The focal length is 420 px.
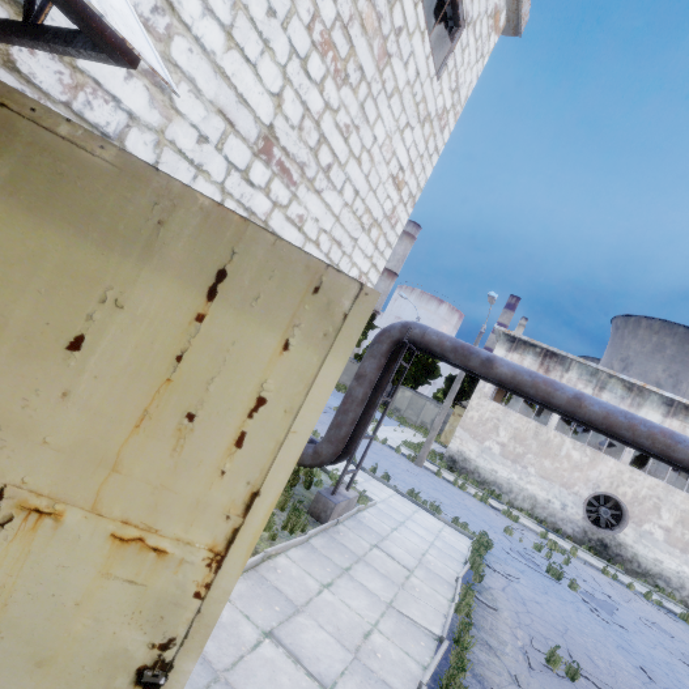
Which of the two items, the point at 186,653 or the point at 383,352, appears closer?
the point at 186,653

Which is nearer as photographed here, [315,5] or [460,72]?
[315,5]

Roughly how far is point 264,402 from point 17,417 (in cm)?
123

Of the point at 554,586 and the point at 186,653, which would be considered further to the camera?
the point at 554,586

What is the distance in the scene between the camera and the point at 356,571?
875cm

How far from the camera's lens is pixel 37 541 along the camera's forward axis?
7.22 feet

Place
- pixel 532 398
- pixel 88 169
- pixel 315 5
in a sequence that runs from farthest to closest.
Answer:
pixel 532 398 → pixel 315 5 → pixel 88 169

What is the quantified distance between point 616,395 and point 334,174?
26.3 meters

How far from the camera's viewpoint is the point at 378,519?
12.4 meters

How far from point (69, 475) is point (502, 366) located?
8.77 m

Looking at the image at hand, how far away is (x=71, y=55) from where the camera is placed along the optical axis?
5.24 ft

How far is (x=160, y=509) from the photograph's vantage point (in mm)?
2345

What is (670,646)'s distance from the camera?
1465 centimetres

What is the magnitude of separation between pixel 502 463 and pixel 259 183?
87.1ft

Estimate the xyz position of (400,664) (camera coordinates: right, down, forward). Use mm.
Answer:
(849, 4859, 6657)

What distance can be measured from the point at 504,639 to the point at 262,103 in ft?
35.3

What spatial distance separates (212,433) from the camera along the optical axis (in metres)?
2.37

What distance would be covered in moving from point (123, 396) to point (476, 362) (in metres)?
8.53

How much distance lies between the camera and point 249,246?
231 centimetres

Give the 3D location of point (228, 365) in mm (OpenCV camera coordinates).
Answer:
(-655, 112, 2349)

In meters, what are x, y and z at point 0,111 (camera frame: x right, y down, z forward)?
(-1.65, -1.12, 1.93)

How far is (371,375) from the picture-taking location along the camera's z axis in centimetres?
1053

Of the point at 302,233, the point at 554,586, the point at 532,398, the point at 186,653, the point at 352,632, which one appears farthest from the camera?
the point at 554,586
